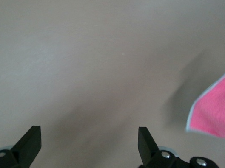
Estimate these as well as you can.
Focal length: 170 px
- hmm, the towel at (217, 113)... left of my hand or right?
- Right
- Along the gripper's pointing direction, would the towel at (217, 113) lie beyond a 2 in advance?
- Yes
